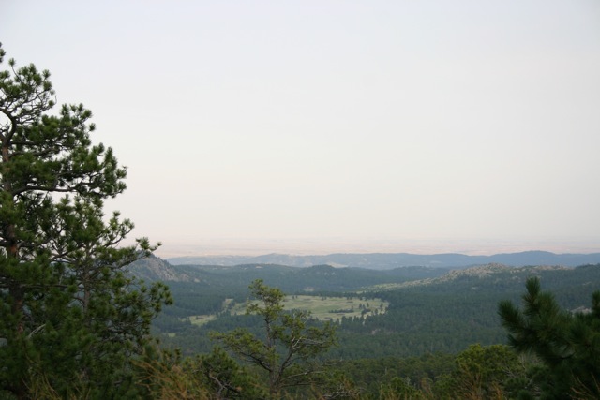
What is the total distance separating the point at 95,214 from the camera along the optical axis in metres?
12.5

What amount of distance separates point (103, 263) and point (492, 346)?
3068 centimetres

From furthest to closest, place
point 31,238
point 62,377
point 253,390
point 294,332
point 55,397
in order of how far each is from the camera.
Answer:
point 294,332 → point 253,390 → point 31,238 → point 62,377 → point 55,397

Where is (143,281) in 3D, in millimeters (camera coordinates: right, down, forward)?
(-5457, 2851, 13570)

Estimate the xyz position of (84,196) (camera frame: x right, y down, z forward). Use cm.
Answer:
(-715, -12, 1290)

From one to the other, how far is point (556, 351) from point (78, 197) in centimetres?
1333

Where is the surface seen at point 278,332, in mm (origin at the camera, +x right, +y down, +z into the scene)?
(-1171, 7337, 21547)

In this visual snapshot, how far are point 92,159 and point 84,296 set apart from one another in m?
4.34

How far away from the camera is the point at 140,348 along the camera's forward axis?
1202 cm

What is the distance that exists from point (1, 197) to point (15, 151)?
133 inches

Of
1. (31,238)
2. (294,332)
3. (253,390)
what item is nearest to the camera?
(31,238)

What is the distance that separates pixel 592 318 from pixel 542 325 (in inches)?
46.8

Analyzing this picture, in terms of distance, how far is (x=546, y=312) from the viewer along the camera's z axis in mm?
7305

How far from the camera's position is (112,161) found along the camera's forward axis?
13086 millimetres

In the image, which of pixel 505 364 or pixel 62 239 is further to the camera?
pixel 505 364

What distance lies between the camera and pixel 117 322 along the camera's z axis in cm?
1235

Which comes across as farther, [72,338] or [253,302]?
[253,302]

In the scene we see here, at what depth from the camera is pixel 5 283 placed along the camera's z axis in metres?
10.6

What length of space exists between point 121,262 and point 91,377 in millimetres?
3466

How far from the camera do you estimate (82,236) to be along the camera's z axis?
36.9 ft

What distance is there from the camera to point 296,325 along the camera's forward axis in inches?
861

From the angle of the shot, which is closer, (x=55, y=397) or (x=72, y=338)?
(x=55, y=397)

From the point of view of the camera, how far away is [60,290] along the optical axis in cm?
1085
